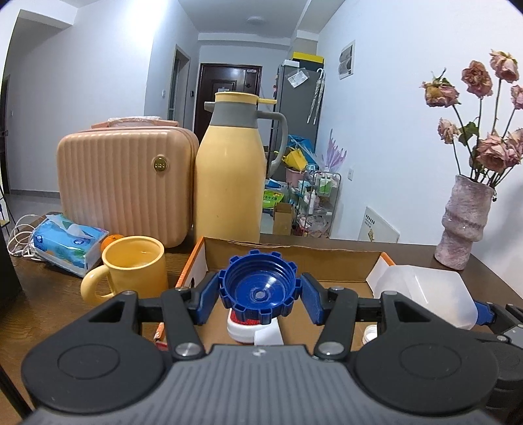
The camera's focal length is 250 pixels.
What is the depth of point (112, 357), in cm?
4.8
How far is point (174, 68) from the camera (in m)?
3.028
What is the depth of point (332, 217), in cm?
214.0
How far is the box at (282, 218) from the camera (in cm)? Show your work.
Real size ≈ 18.2 cm
Endpoints: (273, 218), (293, 219)
Apparent size = √((293 - 273)² + (219 - 218)²) = 20 px
Depth = focal length · real size / apparent size = 250 · 18.2 / 20 = 227.5 cm
